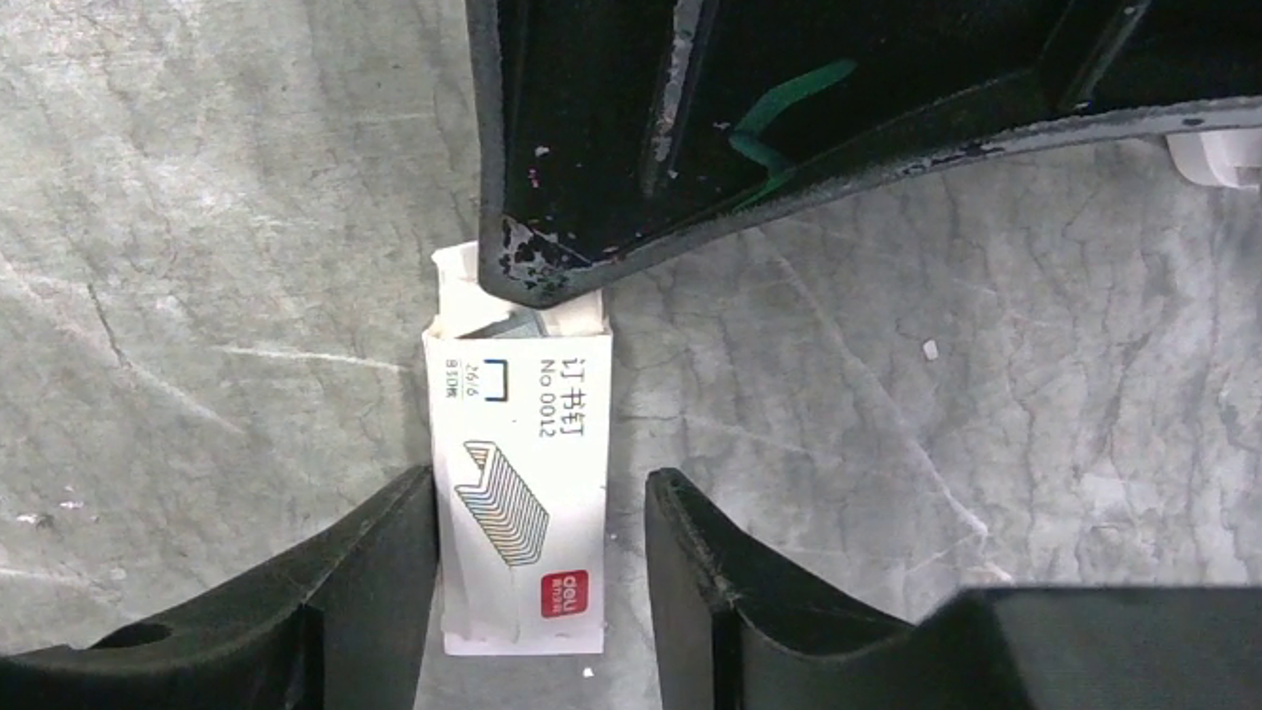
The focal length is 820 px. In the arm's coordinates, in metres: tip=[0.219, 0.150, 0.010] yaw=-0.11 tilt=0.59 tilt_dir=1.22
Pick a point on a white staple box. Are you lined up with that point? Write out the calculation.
White staple box: at (523, 493)
Where the gripper would land: (541, 487)
Offset right in the image ≈ -0.004 m
Offset up in the image ≈ 0.004 m
Image right, in the arm's axes = (cos(yaw), sin(yaw)) = (cos(-0.11), sin(-0.11)) = (0.994, -0.110)
Image up, in the arm's axes = (-sin(yaw), cos(yaw)) = (0.110, 0.994)
Move = offset right · image right + offset up · image up = -0.004 · (0.994, -0.110) + 0.004 · (0.110, 0.994) = (-0.004, 0.004) m
New position = tip + move = (0.219, 0.150) + (-0.004, 0.004) = (0.215, 0.154) m
Length of the move = √((-0.004)² + 0.004²) = 0.006 m
Lined up (within 0.02 m)? 0.006 < 0.02, so yes
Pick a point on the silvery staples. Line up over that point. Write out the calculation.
Silvery staples: at (511, 326)
Where the gripper would land: (541, 487)
Offset right in the image ≈ -0.006 m
Offset up in the image ≈ 0.032 m
Image right, in the arm's axes = (cos(yaw), sin(yaw)) = (cos(-0.11), sin(-0.11)) = (0.994, -0.110)
Image up, in the arm's axes = (-sin(yaw), cos(yaw)) = (0.110, 0.994)
Move = offset right · image right + offset up · image up = -0.006 · (0.994, -0.110) + 0.032 · (0.110, 0.994) = (-0.002, 0.032) m
New position = tip + move = (0.219, 0.150) + (-0.002, 0.032) = (0.217, 0.182) m
Length of the move = √((-0.002)² + 0.032²) = 0.032 m
Lined up to begin with (within 0.02 m)? 0.032 ≥ 0.02, so no
